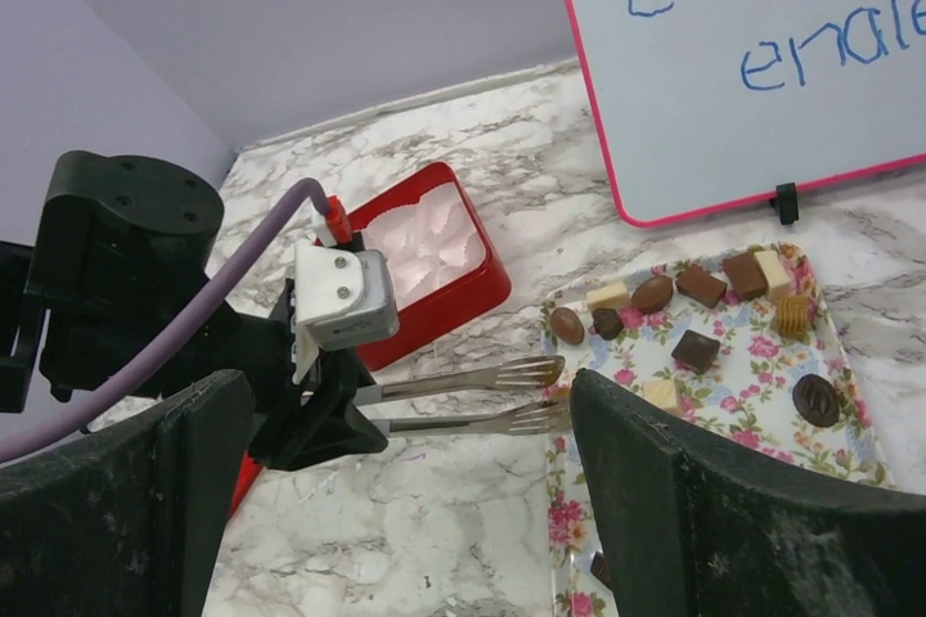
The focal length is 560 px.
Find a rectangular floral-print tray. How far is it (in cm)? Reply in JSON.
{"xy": [736, 399], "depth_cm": 40.7}
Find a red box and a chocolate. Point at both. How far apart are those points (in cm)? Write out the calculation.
Red box: pixel (475, 295), depth ≈ 54.1 cm
Chocolate: pixel (816, 401), depth ≈ 37.0 cm
Gap across the image ≈ 22.8 cm
Depth gap = 54.1 − 37.0 = 17.1 cm
Straight-line distance = √(gap across the image² + depth gap²) = √(22.8² + 17.1²) = 28.5 cm
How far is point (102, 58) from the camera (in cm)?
87.1
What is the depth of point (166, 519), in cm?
10.1
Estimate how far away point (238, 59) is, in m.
0.89
